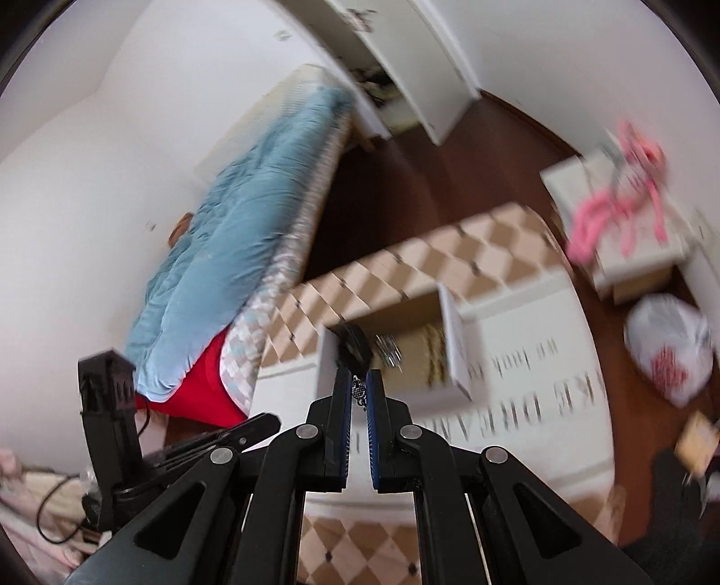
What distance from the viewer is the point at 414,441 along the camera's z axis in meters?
0.072

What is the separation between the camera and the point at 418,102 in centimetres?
130.4

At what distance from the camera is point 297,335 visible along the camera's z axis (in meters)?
0.536

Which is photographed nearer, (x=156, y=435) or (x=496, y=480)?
(x=496, y=480)

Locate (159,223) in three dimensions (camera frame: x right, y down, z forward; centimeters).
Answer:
(-174.4, -73.0, 190.8)

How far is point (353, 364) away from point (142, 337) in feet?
2.998

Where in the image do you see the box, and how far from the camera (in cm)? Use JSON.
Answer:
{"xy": [455, 347], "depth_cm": 26.9}

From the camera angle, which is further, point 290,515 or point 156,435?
point 156,435

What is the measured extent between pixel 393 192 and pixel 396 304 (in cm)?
133.7

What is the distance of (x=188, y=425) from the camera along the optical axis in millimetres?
1411

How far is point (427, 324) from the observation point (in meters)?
0.370

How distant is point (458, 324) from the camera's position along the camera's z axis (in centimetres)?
32.3

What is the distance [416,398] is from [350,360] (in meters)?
0.129

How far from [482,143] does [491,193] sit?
51.6 centimetres

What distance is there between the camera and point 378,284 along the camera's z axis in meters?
0.478

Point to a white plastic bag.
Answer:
[671, 347]

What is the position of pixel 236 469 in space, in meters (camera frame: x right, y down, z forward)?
(-0.033, 0.044, 0.061)

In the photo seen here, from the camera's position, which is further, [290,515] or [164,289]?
[164,289]

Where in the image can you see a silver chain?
(358,392)

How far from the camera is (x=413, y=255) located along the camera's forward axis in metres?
0.465
